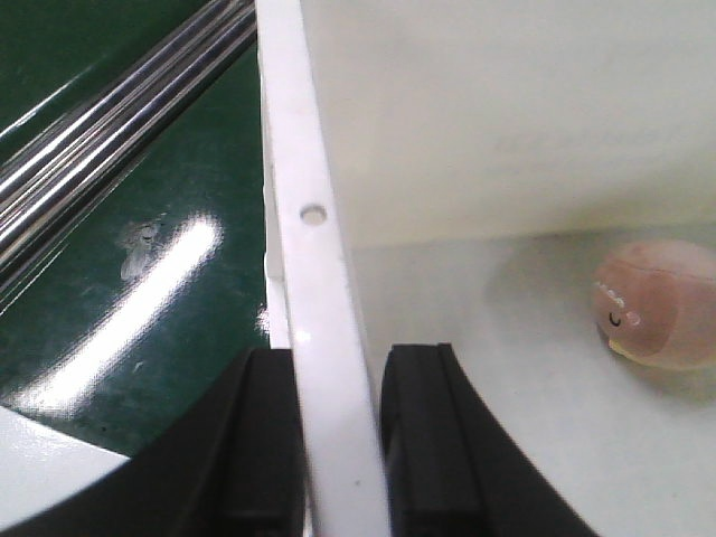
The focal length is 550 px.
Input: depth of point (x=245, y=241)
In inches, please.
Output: 16.8in.
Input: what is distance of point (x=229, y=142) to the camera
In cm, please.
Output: 48.5cm.
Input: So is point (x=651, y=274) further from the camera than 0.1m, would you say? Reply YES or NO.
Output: YES.
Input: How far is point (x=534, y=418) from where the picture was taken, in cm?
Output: 33.5cm.
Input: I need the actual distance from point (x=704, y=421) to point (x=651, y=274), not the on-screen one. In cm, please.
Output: 9.6cm.
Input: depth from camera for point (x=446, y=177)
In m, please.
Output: 0.315m.
